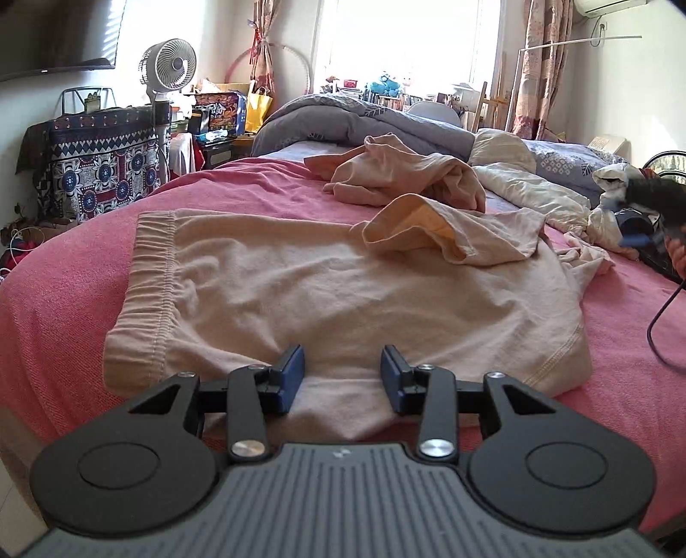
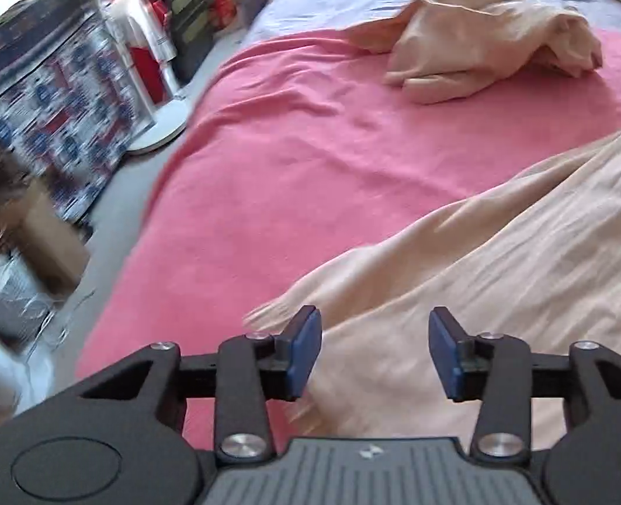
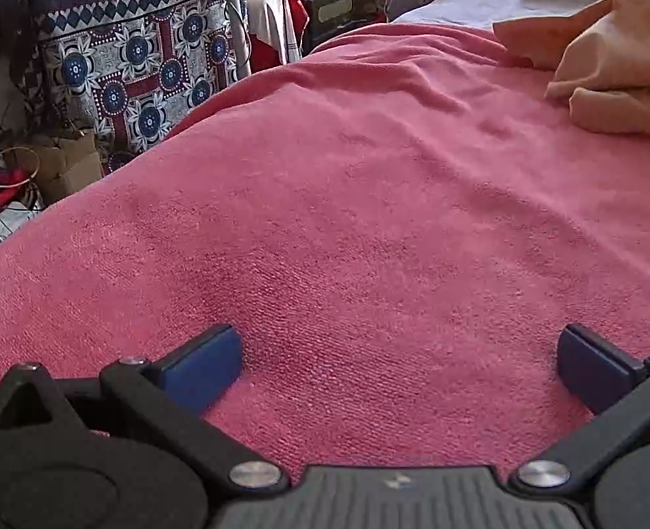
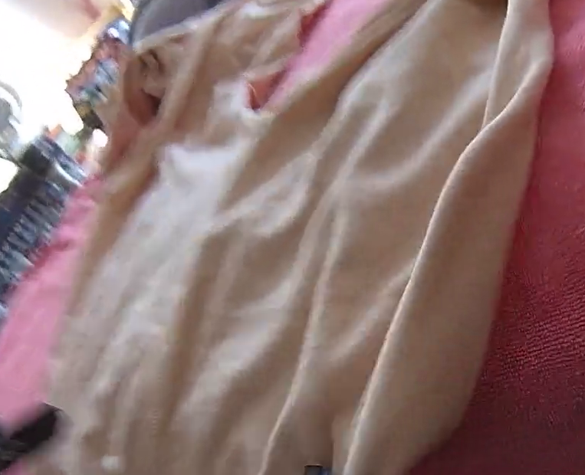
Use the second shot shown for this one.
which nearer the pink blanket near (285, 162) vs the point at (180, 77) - the pink blanket near (285, 162)
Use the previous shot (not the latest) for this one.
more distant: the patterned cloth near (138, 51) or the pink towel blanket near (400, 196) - the patterned cloth
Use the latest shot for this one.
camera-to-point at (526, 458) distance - 0.14 m
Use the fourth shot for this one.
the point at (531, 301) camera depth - 0.14 m
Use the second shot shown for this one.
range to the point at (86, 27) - 1.10 m
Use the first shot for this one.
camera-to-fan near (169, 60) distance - 0.96 m
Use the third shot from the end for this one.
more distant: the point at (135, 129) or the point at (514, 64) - the point at (135, 129)
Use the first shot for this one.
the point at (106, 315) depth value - 0.14 m
